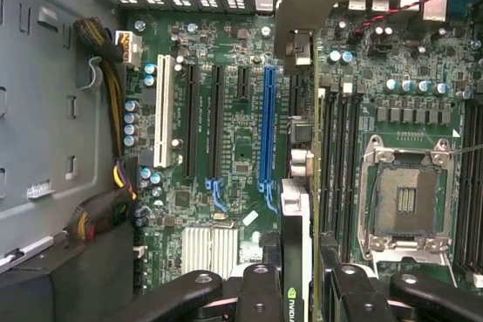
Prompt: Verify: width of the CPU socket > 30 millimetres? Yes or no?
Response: yes

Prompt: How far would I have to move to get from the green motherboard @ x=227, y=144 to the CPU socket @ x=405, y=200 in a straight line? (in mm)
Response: Somewhere around 152 millimetres.

